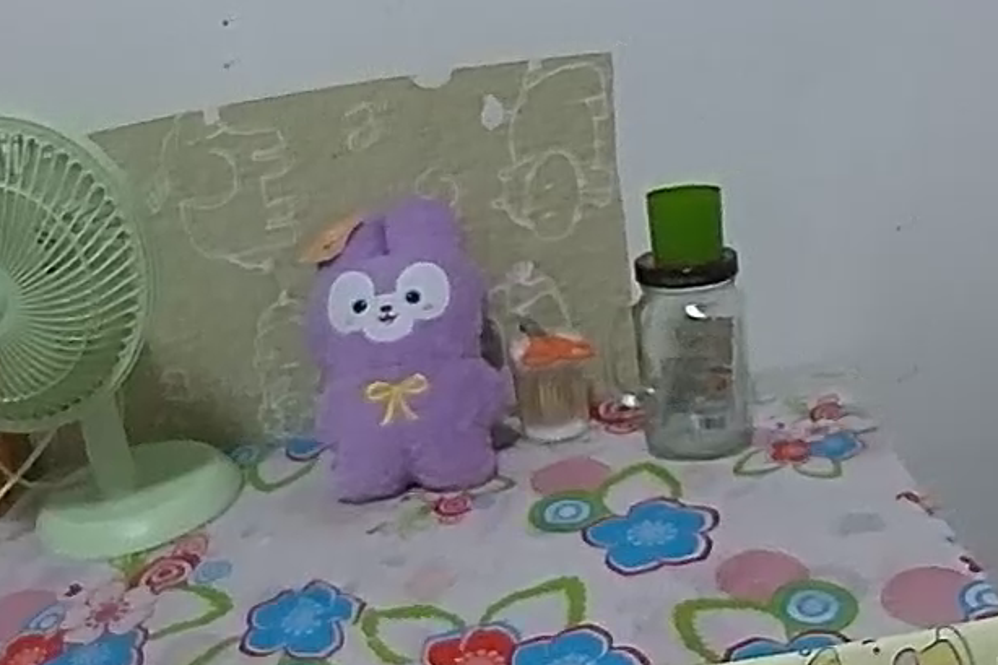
### open gripper how much for the purple plush toy at (412,402), in cm? Round it.
12

### What is the distance between the camera and the green desk fan at (5,270), in cm? Round it.
52

### Along the viewing direction, how far away is the purple plush toy at (412,402), in cm? Round it.
68

